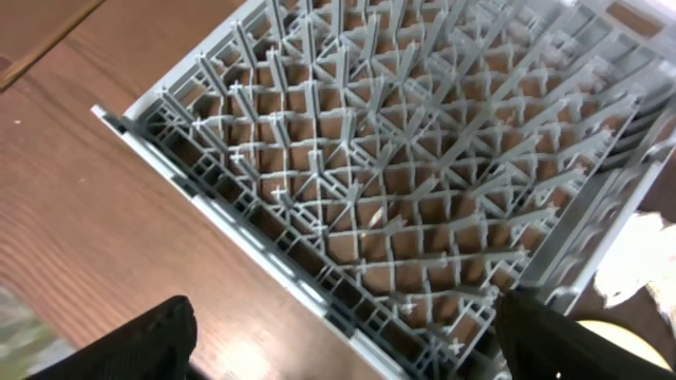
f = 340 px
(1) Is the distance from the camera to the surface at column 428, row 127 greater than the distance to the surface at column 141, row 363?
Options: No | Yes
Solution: Yes
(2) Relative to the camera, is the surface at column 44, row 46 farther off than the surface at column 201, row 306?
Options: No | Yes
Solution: Yes
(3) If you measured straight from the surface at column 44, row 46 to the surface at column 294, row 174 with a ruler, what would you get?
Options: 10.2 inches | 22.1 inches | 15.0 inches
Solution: 15.0 inches
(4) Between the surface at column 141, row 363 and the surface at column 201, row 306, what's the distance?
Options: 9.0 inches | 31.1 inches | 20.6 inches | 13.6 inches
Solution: 13.6 inches
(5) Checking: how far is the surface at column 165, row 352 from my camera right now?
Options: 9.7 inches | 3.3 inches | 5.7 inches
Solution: 3.3 inches
